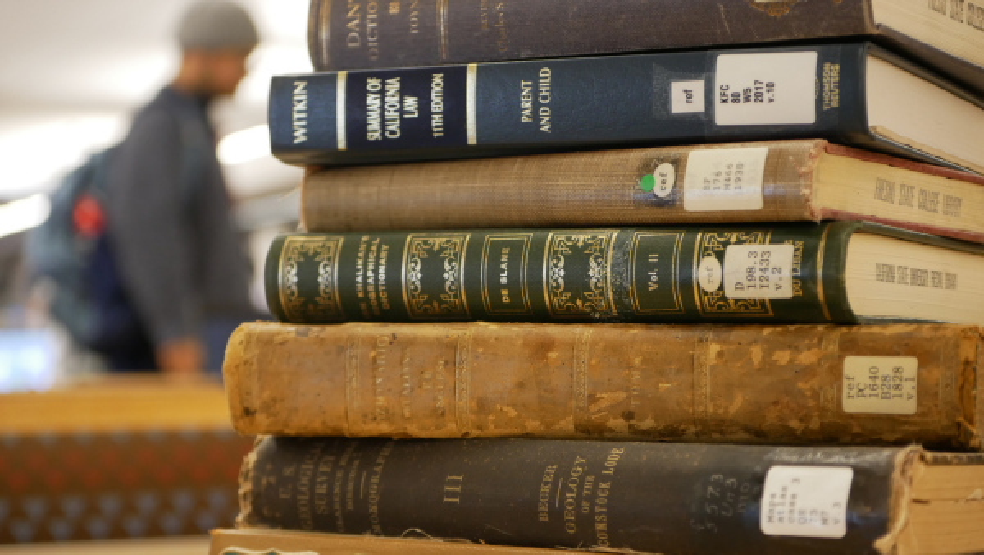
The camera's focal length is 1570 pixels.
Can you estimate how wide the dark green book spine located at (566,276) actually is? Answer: 38 millimeters
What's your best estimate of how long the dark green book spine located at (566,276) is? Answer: 246 millimeters
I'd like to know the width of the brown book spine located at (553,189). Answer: 30 millimeters
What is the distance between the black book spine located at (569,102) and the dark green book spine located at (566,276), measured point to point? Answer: 75 millimeters
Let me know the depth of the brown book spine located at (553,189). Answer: 683 millimeters
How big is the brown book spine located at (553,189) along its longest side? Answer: 222 millimeters
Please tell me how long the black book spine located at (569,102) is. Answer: 254 millimeters
